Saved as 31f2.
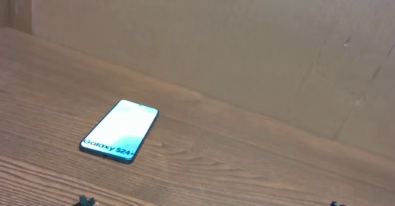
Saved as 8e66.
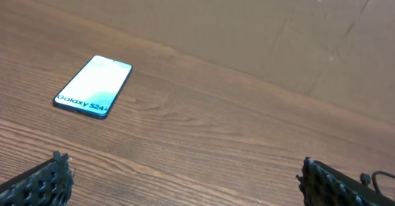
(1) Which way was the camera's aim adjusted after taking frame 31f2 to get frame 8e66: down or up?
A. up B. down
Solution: B. down
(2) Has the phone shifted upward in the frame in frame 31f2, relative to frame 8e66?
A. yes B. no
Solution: B. no
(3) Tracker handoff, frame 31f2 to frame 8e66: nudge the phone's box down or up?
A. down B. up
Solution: B. up
